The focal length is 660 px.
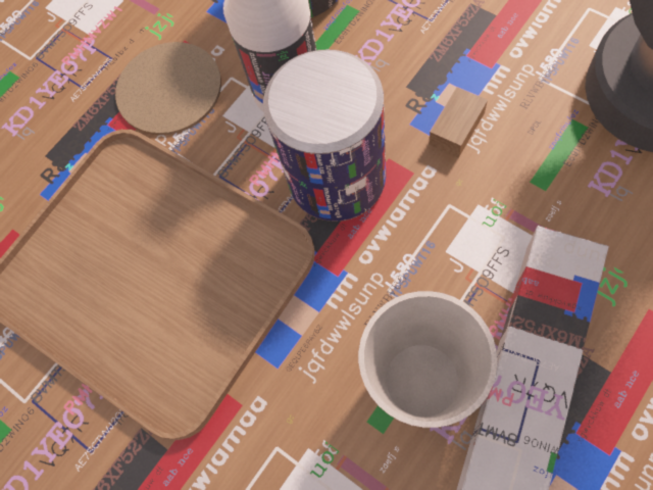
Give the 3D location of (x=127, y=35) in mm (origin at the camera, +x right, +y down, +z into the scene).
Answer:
(-173, -182, 571)

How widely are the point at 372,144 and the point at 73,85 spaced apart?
294 millimetres

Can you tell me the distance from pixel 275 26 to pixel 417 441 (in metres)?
0.285

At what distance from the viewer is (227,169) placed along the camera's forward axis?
512mm

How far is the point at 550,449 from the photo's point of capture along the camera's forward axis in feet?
1.245

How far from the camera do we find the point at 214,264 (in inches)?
18.94

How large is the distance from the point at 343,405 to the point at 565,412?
140 mm

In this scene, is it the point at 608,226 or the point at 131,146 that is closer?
the point at 608,226

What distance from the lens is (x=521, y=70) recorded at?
1.702 ft

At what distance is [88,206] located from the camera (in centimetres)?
50.9

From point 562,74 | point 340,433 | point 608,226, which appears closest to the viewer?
point 340,433

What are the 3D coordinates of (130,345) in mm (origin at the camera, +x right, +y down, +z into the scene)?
(-139, 71, 465)

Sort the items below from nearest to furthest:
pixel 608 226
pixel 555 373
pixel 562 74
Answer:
pixel 555 373, pixel 608 226, pixel 562 74

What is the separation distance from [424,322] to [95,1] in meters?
0.417

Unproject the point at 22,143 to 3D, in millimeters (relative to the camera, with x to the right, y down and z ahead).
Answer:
(-249, -83, 541)

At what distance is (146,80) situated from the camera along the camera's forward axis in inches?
21.51

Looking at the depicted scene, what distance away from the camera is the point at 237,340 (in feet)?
1.505

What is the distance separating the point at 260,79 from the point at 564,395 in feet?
0.971

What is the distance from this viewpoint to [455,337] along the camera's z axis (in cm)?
40.9

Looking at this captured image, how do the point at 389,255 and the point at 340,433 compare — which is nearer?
the point at 340,433

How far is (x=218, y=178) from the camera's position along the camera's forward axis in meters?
0.498

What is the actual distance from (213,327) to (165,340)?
3.5cm
